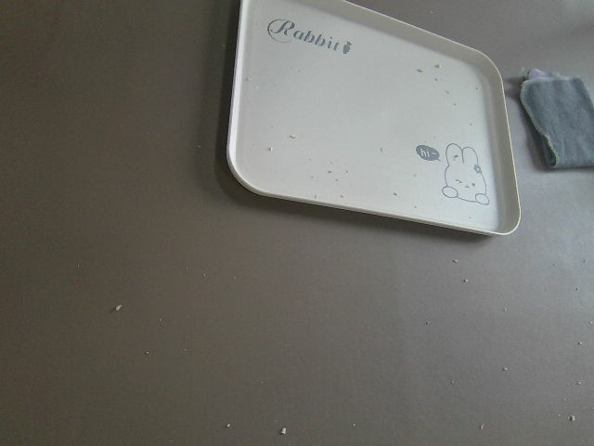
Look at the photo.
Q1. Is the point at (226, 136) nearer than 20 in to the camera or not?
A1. Yes.

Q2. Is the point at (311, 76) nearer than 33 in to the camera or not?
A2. Yes.

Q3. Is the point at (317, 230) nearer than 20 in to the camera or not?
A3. Yes.

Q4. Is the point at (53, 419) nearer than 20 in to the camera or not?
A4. Yes.

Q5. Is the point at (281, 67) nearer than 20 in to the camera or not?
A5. Yes.

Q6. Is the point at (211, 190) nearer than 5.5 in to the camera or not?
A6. No.

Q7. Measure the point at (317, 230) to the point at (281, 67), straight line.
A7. In the real scene, the point at (317, 230) and the point at (281, 67) are separated by 6.1 in, point to point.

